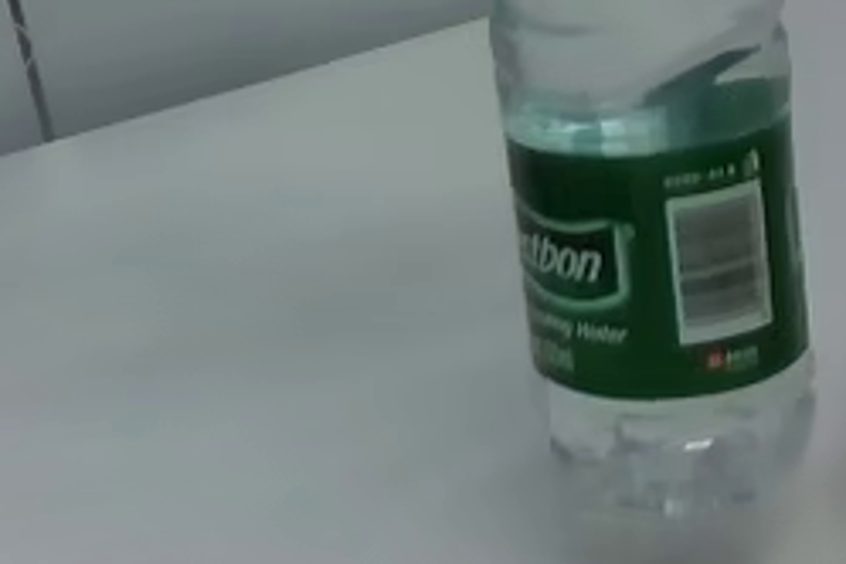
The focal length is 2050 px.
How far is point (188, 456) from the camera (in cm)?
58.3
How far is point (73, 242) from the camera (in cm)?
74.7
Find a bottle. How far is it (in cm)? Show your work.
Position in the image: (643, 56)
Edge pixels: (507, 127), (790, 94)
Apparent size = √((790 − 507)² + (127 − 94)²) = 285 px
Real size ≈ 6.0 cm
Distance from the camera = focal length × real size / apparent size = 2050 × 6.0 / 285 = 43.2 cm
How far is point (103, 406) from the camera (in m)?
0.62
